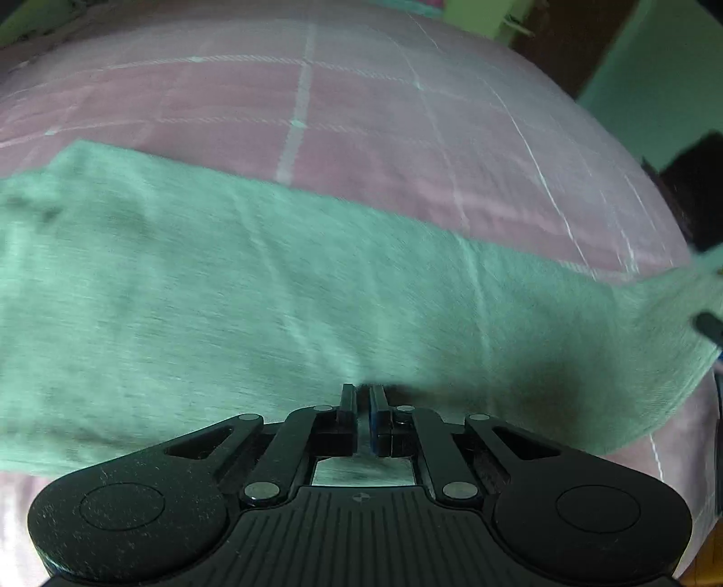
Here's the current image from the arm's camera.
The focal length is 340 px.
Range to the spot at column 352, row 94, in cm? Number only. 24.5
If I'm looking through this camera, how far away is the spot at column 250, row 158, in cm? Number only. 18.2
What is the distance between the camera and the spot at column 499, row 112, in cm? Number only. 30.6
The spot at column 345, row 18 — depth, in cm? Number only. 39.1
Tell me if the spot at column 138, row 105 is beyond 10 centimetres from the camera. yes
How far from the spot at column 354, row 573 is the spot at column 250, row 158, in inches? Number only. 8.0
